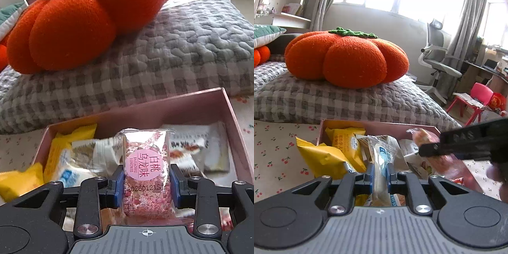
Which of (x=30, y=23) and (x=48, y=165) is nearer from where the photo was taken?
(x=48, y=165)

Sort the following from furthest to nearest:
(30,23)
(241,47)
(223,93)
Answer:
(30,23) > (241,47) > (223,93)

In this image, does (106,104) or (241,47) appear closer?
(241,47)

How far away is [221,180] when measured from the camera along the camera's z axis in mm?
193

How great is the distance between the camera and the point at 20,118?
0.38 metres

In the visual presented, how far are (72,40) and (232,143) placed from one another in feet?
0.80

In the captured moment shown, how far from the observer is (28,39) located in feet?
0.95

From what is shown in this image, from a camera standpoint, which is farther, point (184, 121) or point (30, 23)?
point (30, 23)

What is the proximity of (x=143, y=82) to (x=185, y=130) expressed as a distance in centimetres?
10.0

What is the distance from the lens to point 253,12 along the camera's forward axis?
1.06 metres

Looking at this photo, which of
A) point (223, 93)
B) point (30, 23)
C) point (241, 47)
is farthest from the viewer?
point (30, 23)

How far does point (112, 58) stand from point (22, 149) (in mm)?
246

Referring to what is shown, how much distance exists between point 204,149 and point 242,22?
0.800 ft

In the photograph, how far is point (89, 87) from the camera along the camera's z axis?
1.046 ft

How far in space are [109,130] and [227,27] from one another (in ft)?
0.77

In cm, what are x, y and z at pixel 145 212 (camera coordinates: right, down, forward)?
(1.1, 5.2, 11.6)

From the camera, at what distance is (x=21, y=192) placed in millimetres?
186

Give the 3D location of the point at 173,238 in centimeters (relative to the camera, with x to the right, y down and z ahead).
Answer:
(1.3, 3.3, 5.3)

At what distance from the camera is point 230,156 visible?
0.20 metres

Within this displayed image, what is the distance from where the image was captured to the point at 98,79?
1.025 ft

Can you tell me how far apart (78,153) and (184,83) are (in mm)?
167

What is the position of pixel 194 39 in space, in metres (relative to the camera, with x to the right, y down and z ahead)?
(0.096, -0.127, 0.267)

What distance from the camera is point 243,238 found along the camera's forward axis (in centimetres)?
4.7
